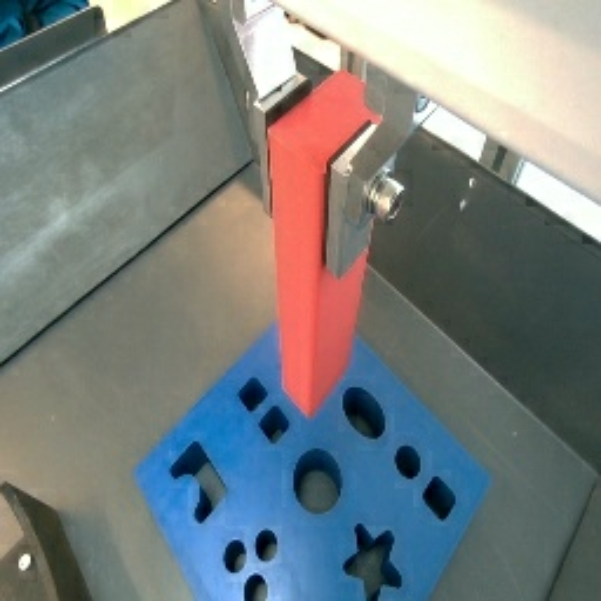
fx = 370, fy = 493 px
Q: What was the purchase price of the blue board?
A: The price of the blue board cannot be determined from the photo.
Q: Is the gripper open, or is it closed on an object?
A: Closed on a red block
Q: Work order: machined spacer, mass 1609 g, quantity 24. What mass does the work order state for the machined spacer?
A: 1609 g
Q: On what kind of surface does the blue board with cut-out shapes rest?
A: A flat grey surface
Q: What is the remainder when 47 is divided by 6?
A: The remainder when 47 is divided by 6 is 5.
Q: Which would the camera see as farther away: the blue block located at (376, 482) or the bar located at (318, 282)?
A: blue block
